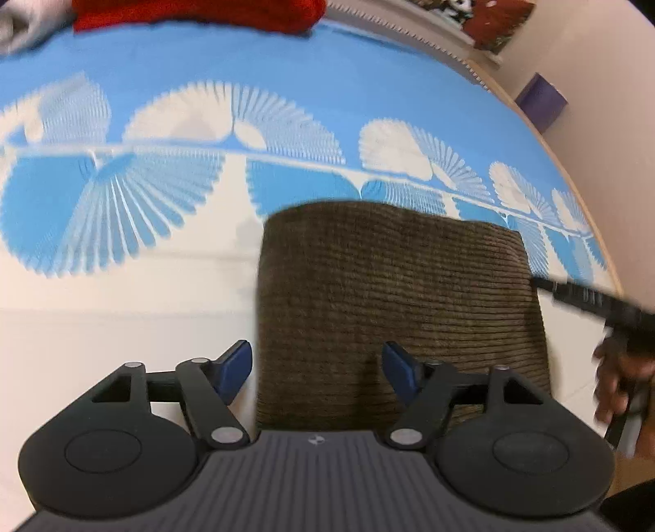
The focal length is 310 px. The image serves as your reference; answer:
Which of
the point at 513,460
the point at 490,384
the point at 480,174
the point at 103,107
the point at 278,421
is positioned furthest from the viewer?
the point at 480,174

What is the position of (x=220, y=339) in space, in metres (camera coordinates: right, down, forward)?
(-0.072, 0.051, 0.213)

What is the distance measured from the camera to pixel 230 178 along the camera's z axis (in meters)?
0.28

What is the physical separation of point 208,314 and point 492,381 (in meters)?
0.20

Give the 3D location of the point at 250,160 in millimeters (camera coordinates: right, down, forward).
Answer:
(-72, -118, 303)

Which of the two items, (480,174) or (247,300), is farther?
(480,174)

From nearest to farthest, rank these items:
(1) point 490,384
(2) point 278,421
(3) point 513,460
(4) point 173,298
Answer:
(3) point 513,460
(1) point 490,384
(2) point 278,421
(4) point 173,298

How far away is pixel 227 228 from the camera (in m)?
0.26

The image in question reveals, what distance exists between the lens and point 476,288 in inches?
9.76

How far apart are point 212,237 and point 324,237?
0.336 ft

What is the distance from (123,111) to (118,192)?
0.14m

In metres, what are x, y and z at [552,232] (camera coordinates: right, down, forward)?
(0.513, -0.085, 0.513)

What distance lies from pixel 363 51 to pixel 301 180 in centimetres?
53.0

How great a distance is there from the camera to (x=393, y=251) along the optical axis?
0.23 meters

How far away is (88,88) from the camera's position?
0.879ft

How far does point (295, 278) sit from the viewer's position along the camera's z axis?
0.20m

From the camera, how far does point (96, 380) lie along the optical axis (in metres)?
0.16

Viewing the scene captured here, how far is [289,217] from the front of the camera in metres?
0.22

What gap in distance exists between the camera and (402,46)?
0.71 meters

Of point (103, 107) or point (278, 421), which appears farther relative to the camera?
point (103, 107)

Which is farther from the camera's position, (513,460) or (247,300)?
(247,300)

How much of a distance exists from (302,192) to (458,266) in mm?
170

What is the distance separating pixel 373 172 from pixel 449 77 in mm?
691
